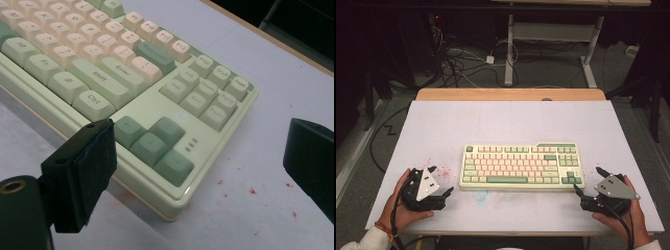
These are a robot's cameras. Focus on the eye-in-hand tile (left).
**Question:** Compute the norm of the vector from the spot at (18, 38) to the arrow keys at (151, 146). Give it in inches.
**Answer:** 5.1in

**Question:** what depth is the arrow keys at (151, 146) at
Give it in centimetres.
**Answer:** 14.0cm

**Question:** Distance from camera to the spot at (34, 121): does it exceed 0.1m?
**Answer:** yes

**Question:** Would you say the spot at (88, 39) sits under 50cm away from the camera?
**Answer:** yes

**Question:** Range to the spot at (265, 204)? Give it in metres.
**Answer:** 0.170m

